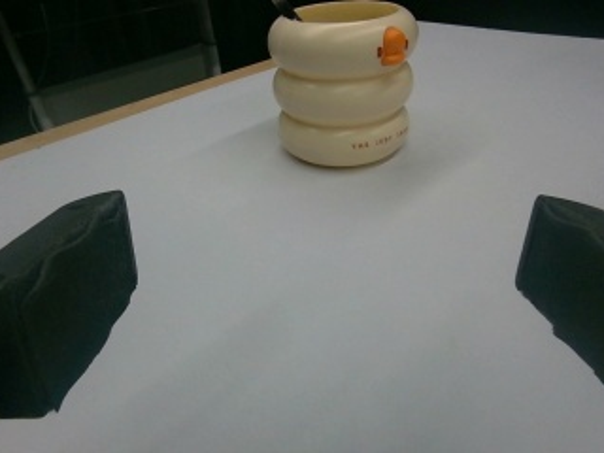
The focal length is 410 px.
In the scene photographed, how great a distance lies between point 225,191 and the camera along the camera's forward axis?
291 mm

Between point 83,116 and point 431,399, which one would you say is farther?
point 83,116

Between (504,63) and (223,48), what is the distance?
164.9cm

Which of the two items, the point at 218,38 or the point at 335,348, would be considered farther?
the point at 218,38

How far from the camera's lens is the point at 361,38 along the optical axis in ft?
0.813

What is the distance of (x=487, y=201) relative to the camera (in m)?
0.262

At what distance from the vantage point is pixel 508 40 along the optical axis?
0.575 metres

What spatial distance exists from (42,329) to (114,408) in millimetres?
121

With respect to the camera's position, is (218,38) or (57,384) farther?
(218,38)

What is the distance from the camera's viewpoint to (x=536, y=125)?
0.344m

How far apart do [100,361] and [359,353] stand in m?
0.115

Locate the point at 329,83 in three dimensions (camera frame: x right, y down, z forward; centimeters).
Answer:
(1.8, -9.4, 26.8)

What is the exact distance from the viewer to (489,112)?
37.2 cm

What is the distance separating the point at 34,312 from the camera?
60mm

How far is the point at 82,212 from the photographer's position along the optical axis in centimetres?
7.8

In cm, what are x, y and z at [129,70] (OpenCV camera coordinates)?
(-72.3, -65.2, 168.7)

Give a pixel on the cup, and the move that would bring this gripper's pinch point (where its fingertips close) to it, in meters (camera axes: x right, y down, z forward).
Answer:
(344, 85), offset (0.019, -0.098, 0.154)

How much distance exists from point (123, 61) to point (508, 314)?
1.917 metres
